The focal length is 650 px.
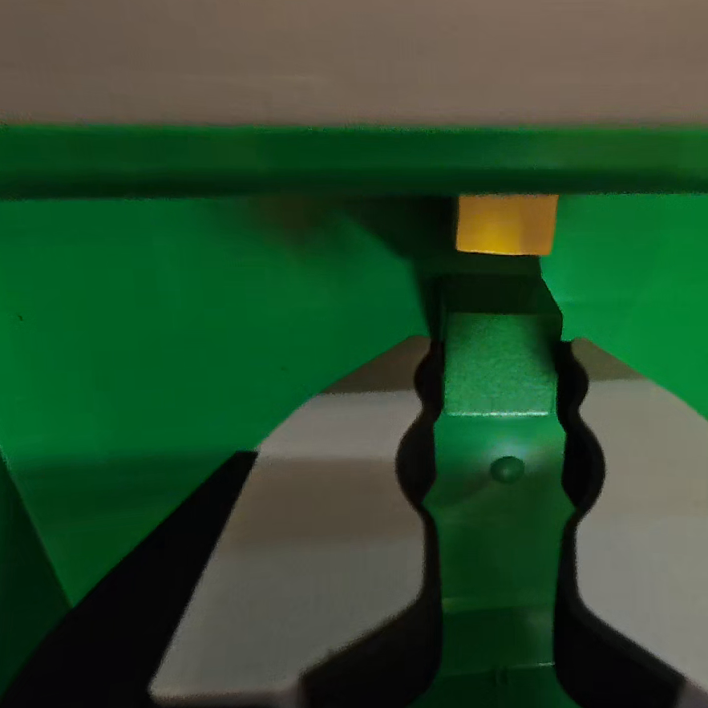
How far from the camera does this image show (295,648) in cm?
7.0

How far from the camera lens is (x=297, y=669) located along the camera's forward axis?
67 mm

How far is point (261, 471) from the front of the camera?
9.6cm

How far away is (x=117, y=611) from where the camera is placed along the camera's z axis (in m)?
0.078

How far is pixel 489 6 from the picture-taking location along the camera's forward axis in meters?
0.133

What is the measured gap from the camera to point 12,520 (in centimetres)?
19.5

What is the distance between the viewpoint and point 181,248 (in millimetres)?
161

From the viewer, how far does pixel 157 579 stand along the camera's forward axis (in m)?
0.082
